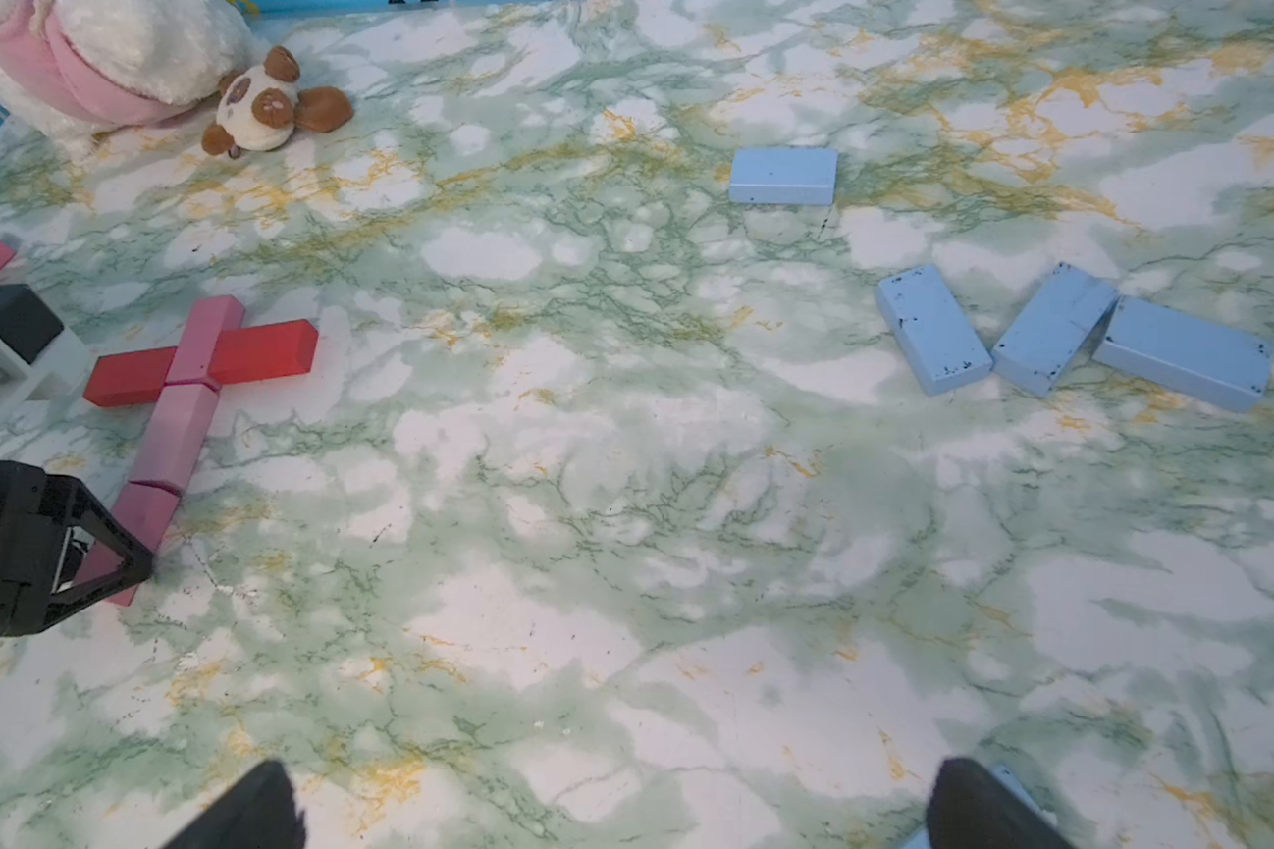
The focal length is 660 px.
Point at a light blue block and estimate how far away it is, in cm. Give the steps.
Pixel: (1192, 354)
Opposite edges: (1174, 390), (1198, 318)
Apparent span = sqrt((1198 - 1174)**2 + (390 - 318)**2) = 76 px
Real span ~ 3.3 cm
Distance = focal length * real span / apparent span = 660 * 3.3 / 76 = 28.7 cm
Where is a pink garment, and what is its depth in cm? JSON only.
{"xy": [46, 64], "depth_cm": 47.3}
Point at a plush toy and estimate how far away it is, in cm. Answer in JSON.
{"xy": [98, 39], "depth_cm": 45.4}
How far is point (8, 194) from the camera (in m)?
0.56
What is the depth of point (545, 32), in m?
0.51
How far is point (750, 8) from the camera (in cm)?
47.9
